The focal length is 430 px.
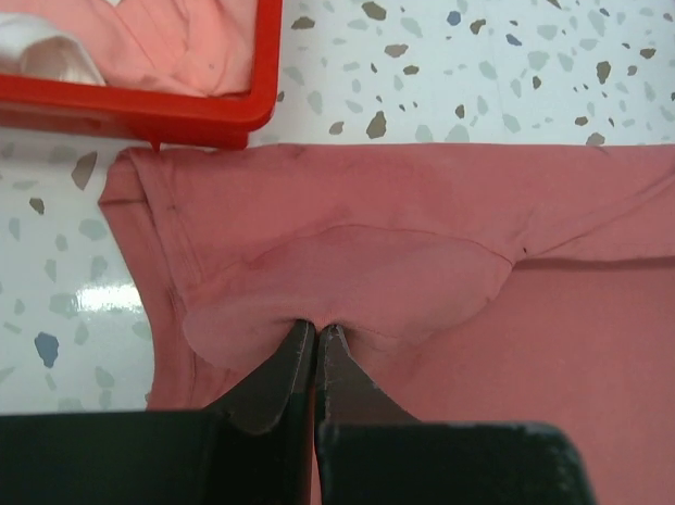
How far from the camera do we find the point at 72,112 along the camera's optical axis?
217mm

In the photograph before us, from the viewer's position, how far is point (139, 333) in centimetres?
26.9

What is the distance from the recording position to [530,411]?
0.307 m

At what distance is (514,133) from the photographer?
0.351 metres

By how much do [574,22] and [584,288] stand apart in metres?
0.247

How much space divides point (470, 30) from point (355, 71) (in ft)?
0.373

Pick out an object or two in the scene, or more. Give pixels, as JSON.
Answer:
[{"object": "cloth", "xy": [346, 256]}]

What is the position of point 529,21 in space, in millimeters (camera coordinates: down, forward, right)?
(-207, 377, 172)

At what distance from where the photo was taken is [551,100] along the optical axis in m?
0.365

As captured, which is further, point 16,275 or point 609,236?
point 609,236

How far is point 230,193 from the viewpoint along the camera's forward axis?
28.3cm

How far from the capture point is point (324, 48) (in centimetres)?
33.3

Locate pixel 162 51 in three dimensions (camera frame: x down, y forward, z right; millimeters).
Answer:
(-131, 277, -114)

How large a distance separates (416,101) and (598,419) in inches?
11.15

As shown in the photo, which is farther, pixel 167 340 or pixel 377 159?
pixel 377 159

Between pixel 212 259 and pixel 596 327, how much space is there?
297mm

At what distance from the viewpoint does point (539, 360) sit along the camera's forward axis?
316 mm

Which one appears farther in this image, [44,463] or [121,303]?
[121,303]
